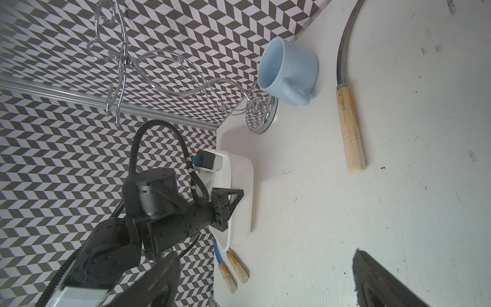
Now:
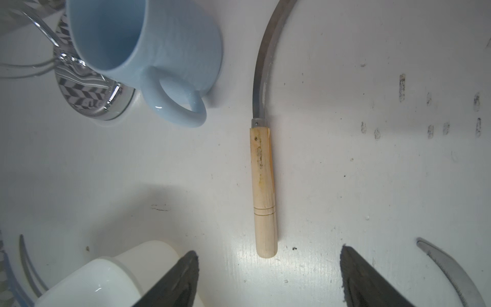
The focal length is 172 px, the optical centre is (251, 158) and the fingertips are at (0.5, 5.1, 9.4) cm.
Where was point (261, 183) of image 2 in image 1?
[345, 119]
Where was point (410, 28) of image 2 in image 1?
out of view
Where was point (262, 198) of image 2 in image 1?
[346, 128]
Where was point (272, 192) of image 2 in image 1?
[354, 125]
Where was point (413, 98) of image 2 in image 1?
out of view
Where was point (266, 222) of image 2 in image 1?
[351, 144]
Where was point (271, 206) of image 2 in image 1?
[355, 133]
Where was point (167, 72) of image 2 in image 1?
[292, 81]
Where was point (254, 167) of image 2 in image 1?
[340, 112]
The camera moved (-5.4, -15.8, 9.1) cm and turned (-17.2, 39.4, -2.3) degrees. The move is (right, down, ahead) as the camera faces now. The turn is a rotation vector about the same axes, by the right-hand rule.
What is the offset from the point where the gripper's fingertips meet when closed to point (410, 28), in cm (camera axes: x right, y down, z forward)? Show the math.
Match in image 1: out of view, so can't triangulate
Depth ≈ 14.1 cm
Right of the camera ≈ 13.0 cm
Down from the camera ≈ -10.0 cm
Offset = (right, down, depth) − fingertips = (13.0, -10.0, 14.1) − (0.5, 5.1, 9.4) = (12.5, -15.1, 4.7) cm
Between the fingers? no
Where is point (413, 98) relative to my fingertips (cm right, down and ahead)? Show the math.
Match in image 1: out of view, so can't triangulate
Depth ≈ 14.4 cm
Right of the camera ≈ 13.5 cm
Down from the camera ≈ -4.7 cm
Offset = (right, down, depth) − fingertips = (13.5, -4.7, 14.4) − (0.5, 5.1, 9.4) = (13.0, -9.8, 5.0) cm
Between the fingers? no
